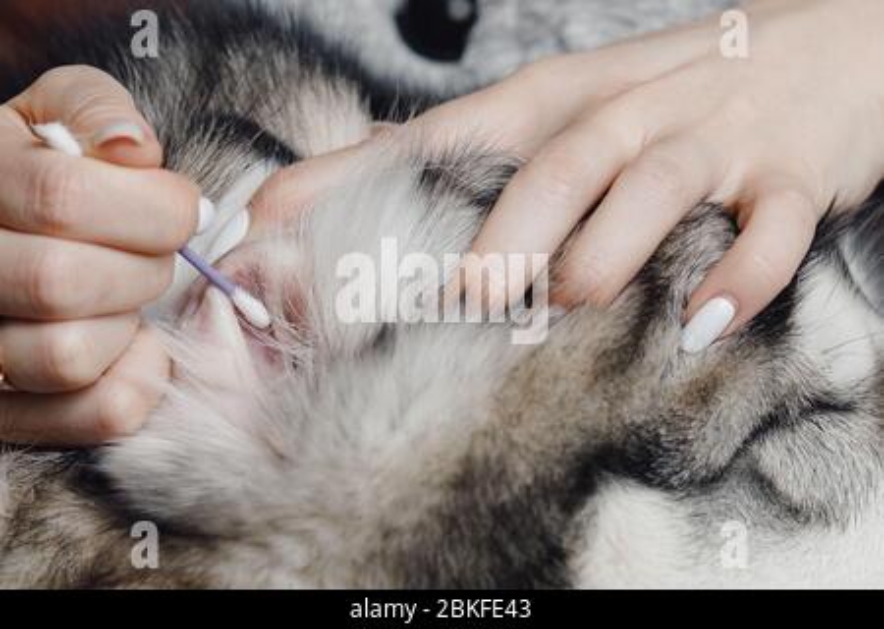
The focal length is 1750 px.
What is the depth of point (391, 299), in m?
0.395
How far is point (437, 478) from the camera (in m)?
0.377
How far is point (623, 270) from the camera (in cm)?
40.9
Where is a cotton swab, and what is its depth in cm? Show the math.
Location: (193, 258)
Edges: (34, 124), (270, 325)
Span in pixels = sqrt((270 - 34)**2 + (325 - 124)**2) = 310 px
Actual span ~ 7.0 cm
Depth = focal length * actual span / span in pixels = 1750 * 7.0 / 310 = 39.5 cm
